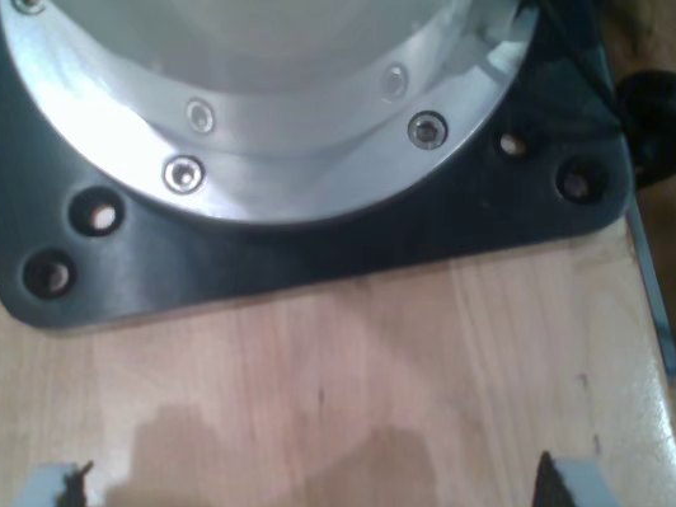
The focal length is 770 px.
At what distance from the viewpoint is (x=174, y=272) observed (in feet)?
0.57

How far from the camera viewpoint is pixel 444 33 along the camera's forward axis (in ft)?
0.49

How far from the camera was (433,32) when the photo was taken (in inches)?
5.70

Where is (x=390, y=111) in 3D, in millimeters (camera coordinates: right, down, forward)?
(11, -30, 164)

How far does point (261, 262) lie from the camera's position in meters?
0.17

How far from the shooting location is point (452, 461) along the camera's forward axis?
0.565 ft

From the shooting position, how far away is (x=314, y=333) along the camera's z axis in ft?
0.58

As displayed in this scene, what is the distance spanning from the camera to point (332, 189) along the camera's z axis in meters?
0.17

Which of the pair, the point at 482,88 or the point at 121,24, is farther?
the point at 482,88

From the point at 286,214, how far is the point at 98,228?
0.05m

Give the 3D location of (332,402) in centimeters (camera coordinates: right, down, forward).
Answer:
(-0.1, 3.4, 17.4)

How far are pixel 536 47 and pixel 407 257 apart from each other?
0.06 metres

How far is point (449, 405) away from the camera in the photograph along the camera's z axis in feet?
0.57

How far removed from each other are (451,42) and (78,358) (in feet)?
0.35

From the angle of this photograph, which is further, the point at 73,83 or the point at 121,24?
the point at 73,83

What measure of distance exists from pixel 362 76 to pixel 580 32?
63 mm

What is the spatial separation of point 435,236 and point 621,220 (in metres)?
0.04

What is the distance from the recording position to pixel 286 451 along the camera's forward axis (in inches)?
6.81

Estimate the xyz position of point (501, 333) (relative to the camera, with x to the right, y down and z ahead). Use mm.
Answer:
(37, 18, 176)

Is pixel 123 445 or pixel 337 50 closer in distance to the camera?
pixel 337 50

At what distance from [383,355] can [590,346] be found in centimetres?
4.7
